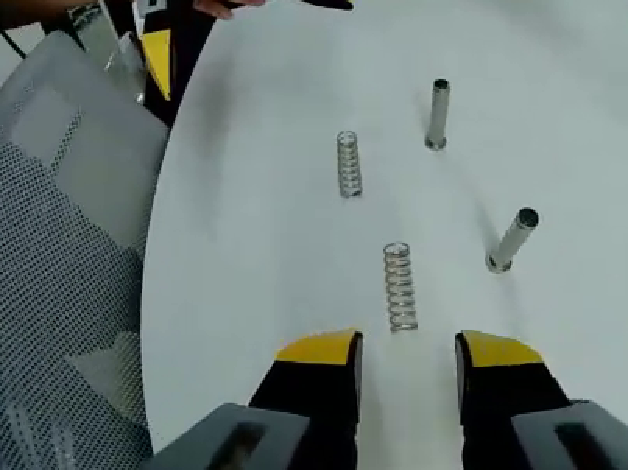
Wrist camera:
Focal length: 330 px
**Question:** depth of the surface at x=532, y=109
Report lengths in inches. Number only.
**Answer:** 10

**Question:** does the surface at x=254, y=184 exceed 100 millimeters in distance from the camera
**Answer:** Yes

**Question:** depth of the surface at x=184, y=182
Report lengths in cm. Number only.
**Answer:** 28

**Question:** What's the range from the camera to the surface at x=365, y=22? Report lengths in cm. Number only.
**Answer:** 38

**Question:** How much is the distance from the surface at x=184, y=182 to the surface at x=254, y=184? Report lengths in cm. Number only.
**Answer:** 7

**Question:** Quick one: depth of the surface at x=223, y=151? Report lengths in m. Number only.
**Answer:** 0.29

